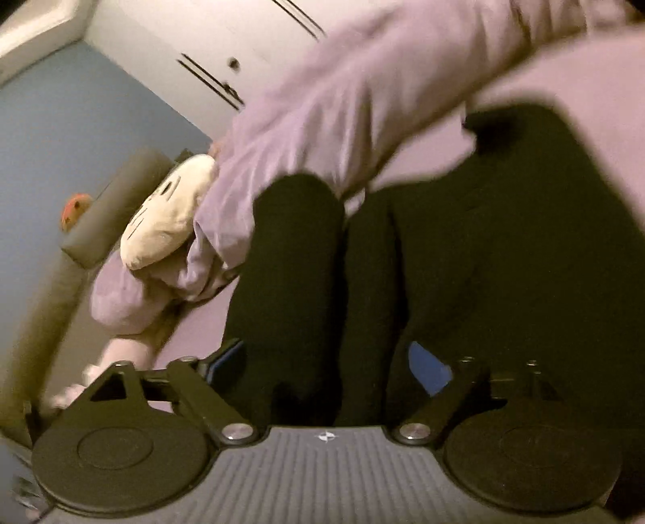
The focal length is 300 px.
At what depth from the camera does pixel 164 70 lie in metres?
1.666

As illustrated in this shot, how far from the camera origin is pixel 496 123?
0.171 m

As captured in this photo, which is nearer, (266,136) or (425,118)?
(425,118)

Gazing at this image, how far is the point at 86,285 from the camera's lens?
3.381ft

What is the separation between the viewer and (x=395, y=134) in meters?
0.354

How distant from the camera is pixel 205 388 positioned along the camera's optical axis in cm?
7.2

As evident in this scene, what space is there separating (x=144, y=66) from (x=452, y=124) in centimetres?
249.8

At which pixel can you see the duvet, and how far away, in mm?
(343, 100), 355 mm

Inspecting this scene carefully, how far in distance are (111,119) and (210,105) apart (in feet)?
2.538

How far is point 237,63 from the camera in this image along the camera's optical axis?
5.375 feet

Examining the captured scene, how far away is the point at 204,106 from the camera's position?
1928 mm

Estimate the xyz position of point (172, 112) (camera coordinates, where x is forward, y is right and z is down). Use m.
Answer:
(1.923, -1.229, -1.266)

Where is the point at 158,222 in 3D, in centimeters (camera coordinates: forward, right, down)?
(51.7, -32.9, -9.7)

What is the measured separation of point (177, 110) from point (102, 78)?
0.747 meters

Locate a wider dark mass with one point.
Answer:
[524, 241]

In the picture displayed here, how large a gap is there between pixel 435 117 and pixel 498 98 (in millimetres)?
91

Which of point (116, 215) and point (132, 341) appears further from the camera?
point (116, 215)

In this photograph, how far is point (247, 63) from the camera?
1632mm
